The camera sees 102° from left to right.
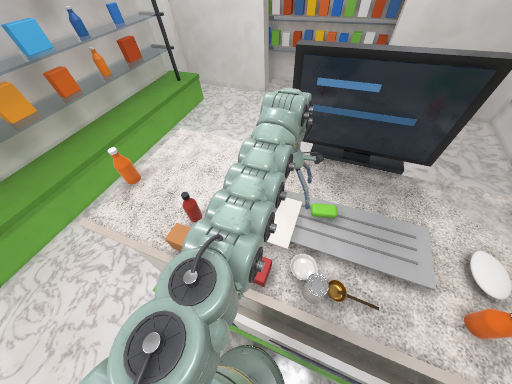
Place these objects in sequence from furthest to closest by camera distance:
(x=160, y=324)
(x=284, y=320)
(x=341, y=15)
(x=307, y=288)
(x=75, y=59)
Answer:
(x=341, y=15) > (x=75, y=59) > (x=284, y=320) > (x=307, y=288) > (x=160, y=324)

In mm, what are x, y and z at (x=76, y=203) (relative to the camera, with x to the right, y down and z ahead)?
(-1857, 119, 2143)

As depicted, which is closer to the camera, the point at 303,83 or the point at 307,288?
the point at 307,288

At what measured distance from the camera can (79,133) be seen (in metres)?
2.416

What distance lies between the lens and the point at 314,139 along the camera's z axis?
1115 millimetres

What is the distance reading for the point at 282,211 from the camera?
0.912 m

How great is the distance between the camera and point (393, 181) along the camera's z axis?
1044 millimetres

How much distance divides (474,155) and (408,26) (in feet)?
5.610

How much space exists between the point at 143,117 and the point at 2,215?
158.7cm

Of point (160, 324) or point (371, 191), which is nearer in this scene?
point (160, 324)

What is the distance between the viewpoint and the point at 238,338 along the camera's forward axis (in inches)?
57.00

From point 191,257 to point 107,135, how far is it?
2.760 meters

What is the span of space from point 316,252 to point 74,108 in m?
3.014

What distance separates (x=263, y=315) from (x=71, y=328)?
1.473m

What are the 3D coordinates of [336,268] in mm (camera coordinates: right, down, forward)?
(307, 291, 789)

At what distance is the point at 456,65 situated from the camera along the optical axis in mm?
706

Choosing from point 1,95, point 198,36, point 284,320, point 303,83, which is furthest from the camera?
point 198,36

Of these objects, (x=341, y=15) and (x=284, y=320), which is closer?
(x=284, y=320)

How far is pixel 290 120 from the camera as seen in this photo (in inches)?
14.66

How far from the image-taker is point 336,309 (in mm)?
704

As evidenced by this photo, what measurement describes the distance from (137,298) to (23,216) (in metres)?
1.218

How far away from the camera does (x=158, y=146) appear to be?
287.0cm

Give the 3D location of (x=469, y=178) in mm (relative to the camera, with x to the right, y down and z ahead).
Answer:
(2308, -146, 2239)
